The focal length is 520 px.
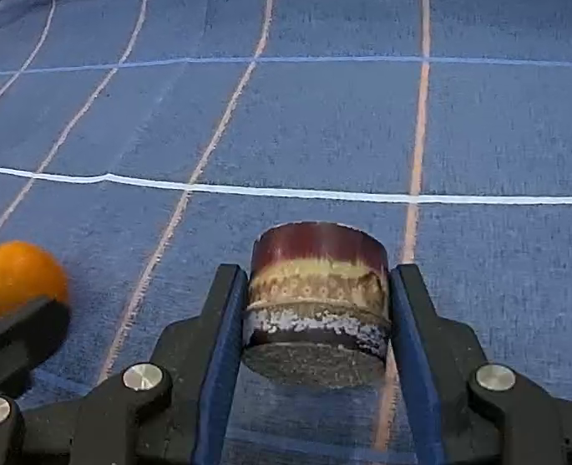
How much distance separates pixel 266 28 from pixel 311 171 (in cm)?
11.4

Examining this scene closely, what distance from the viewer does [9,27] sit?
0.34m

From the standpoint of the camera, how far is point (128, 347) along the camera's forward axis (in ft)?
0.54

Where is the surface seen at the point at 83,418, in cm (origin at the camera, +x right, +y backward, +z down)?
(-3.1, -7.3, 3.0)

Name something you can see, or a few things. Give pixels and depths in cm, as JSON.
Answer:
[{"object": "orange", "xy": [22, 278], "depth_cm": 15.8}]

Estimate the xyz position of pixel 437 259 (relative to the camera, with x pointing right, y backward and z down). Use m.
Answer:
(0.049, -0.162, 0.010)

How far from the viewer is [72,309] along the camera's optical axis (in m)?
0.18

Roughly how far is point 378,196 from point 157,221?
0.09m

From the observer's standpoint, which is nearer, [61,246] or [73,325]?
[73,325]

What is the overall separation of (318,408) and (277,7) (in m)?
0.22

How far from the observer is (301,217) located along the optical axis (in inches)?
7.36

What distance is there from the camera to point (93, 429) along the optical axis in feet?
0.23

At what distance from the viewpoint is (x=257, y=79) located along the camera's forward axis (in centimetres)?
24.7

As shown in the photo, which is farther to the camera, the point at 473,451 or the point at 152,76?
the point at 152,76

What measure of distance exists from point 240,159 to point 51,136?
11.5 centimetres

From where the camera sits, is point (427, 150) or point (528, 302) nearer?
point (528, 302)

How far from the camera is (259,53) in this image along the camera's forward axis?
0.26 metres

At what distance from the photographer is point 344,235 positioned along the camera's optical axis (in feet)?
0.38
